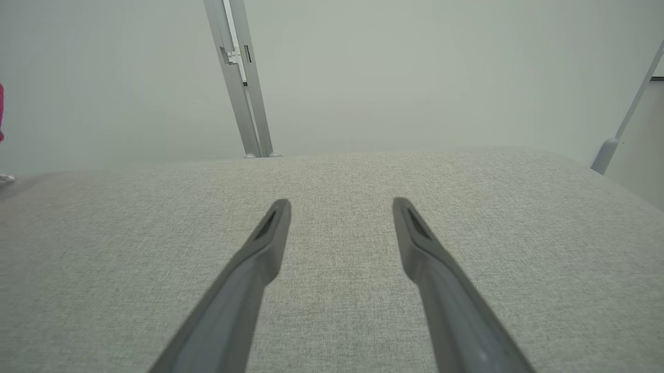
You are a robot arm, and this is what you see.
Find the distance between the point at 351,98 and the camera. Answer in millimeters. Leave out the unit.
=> 621
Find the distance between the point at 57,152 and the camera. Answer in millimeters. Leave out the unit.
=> 700
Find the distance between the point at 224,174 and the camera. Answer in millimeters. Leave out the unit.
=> 340
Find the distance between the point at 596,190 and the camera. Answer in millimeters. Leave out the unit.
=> 277
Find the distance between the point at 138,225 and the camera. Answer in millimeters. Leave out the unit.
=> 252
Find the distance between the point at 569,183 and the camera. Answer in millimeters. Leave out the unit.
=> 287
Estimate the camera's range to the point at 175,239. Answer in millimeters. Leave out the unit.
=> 232
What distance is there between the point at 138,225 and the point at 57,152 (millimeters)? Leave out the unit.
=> 753
